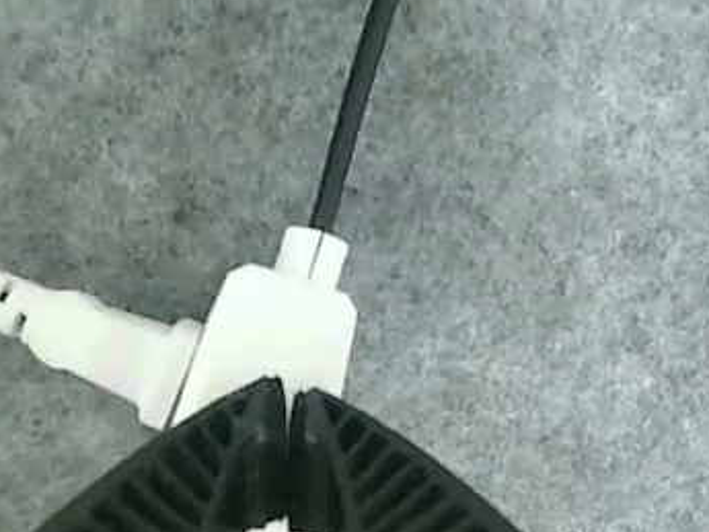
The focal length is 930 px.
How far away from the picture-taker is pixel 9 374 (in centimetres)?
14.0

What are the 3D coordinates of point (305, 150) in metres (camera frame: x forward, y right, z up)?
(0.146, -0.008, 0.018)

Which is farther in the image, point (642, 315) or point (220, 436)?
point (642, 315)

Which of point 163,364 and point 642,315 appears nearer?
point 163,364

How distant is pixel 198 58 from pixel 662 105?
7.7cm

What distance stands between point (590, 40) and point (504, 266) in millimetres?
40

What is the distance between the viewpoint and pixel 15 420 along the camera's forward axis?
140mm

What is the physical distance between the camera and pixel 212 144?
14.3 centimetres

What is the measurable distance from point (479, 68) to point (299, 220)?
3.8cm

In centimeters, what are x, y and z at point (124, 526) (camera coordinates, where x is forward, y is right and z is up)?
(9.8, -2.4, -2.7)

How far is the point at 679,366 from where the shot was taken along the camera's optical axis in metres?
0.163

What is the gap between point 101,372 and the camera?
0.136m

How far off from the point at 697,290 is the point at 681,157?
0.91 inches

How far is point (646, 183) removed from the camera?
6.24 inches

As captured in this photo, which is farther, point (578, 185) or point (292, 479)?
point (578, 185)

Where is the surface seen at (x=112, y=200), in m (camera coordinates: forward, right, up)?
(0.141, -0.037, 0.010)

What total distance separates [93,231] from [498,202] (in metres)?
0.065

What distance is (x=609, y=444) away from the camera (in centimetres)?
16.1

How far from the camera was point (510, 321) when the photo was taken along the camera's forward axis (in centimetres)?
15.6

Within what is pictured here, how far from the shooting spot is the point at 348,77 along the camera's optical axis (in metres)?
0.147
